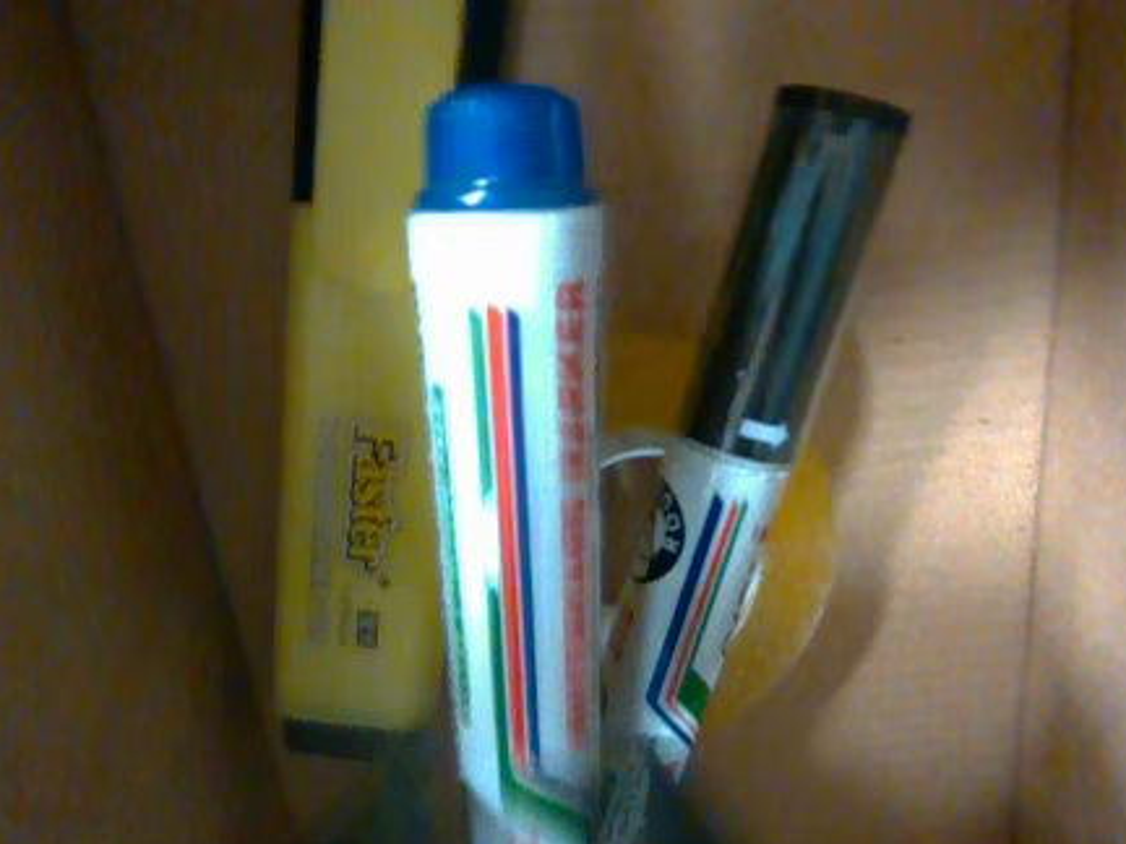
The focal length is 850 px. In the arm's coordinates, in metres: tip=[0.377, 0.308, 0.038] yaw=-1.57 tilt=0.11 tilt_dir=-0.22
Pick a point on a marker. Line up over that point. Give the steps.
Marker: pixel (837, 131)
Spot straight below the gripper: (530, 776)
Gap right in the picture ≈ 0.026 m
Gap up in the picture ≈ 0.068 m
Picture right, in the arm's axes = (cos(yaw), sin(yaw)) = (cos(-1.57), sin(-1.57)) = (0.001, -1.000)
Picture up, in the arm's axes = (-sin(yaw), cos(yaw)) = (1.000, 0.001)
Move = gap right * picture right + gap up * picture up = 0.026 * (0.001, -1.000) + 0.068 * (1.000, 0.001) = (0.068, -0.026) m
Target = tip + move = (0.377, 0.308) + (0.068, -0.026) = (0.445, 0.282) m
Length of the move = sqrt(0.068^2 + (-0.026)^2) = 0.073 m
Lined up before moving (within 0.02 m)? 0.073 >= 0.02, so no
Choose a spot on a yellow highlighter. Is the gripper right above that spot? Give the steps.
Yellow highlighter: pixel (358, 597)
Spot straight below the gripper: (530, 776)
Gap right in the picture ≈ -0.025 m
Gap up in the picture ≈ 0.005 m
Picture right, in the arm's axes = (cos(yaw), sin(yaw)) = (cos(-1.57), sin(-1.57)) = (0.001, -1.000)
Picture up, in the arm's axes = (-sin(yaw), cos(yaw)) = (1.000, 0.001)
Move = gap right * picture right + gap up * picture up = -0.025 * (0.001, -1.000) + 0.005 * (1.000, 0.001) = (0.005, 0.025) m
Target = tip + move = (0.377, 0.308) + (0.005, 0.025) = (0.382, 0.333) m
Length of the move = sqrt(0.005^2 + 0.025^2) = 0.025 m
Lined up (within 0.02 m)? 0.025 >= 0.02, so no
